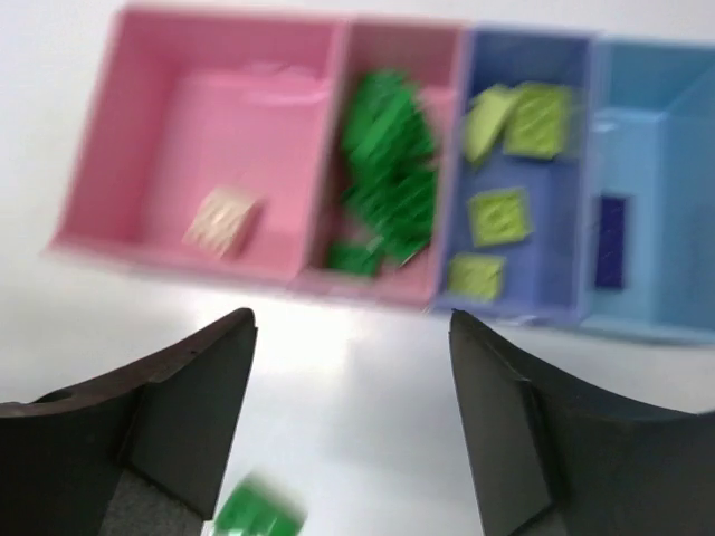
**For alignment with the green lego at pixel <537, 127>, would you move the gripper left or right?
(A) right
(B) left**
(A) right

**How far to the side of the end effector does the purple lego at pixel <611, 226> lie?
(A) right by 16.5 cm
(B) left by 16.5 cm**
(A) right by 16.5 cm

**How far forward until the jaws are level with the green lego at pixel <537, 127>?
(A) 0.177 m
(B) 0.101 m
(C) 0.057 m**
(A) 0.177 m

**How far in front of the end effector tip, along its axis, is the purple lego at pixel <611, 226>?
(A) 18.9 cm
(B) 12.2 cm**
(B) 12.2 cm

